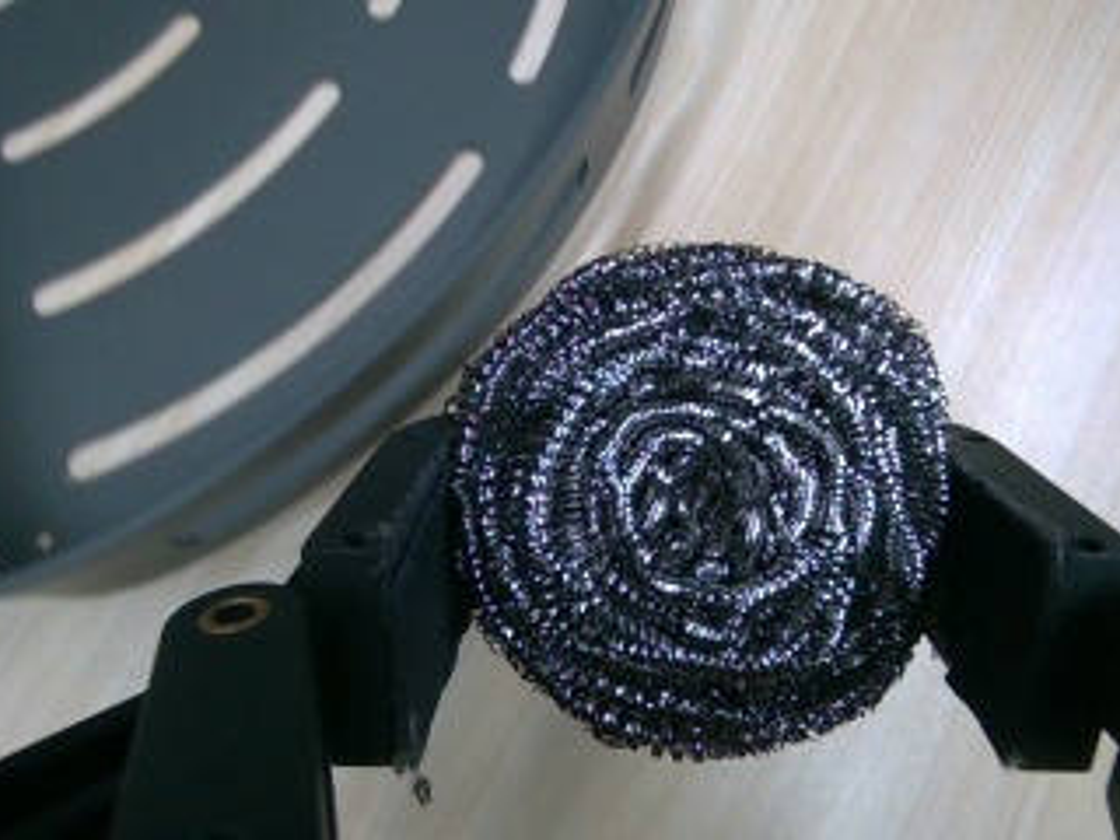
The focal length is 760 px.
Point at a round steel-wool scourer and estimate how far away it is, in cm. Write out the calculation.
Location: (701, 411)
Endpoints: (701, 246), (701, 757)
Apparent size = 757 - 246 = 511 px
Real size: about 5.5 cm
Distance = focal length * real size / apparent size = 760 * 5.5 / 511 = 8.2 cm
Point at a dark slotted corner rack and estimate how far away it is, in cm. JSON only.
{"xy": [19, 376], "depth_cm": 17.3}
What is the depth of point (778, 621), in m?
0.079
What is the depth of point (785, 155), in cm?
19.0
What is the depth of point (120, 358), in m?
0.174
